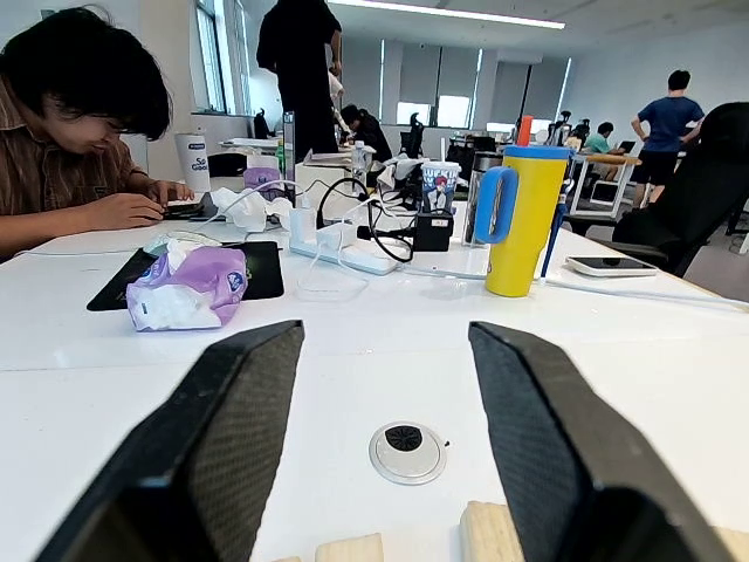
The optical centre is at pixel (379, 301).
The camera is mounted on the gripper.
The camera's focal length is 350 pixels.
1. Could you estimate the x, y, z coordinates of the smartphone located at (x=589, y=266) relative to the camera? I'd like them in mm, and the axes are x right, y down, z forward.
[377, -69, 643]
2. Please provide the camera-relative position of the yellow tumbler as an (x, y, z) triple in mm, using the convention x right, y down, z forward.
[187, -152, 482]
